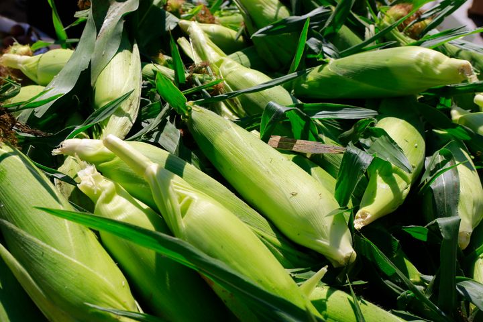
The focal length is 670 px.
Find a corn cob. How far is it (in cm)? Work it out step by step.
Position in the image: (190, 177)
Edges: (66, 141), (311, 257)
Size in the image = √((311 − 66)² + (257 − 141)²) = 271 px
Actual size ≈ 24.9 cm
Depth = focal length × actual size / size in the image = 670 × 24.9 / 271 = 61.6 cm
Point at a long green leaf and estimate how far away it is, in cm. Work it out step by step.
Position in the image: (253, 88)
Edges: (195, 103), (309, 70)
Size in the image = √((309 − 195)² + (103 − 70)²) = 119 px
Actual size ≈ 12.6 cm
Depth = focal length × actual size / size in the image = 670 × 12.6 / 119 = 70.9 cm
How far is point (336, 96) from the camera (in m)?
0.773
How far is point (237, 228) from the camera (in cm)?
55.3
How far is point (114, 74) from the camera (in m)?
0.741
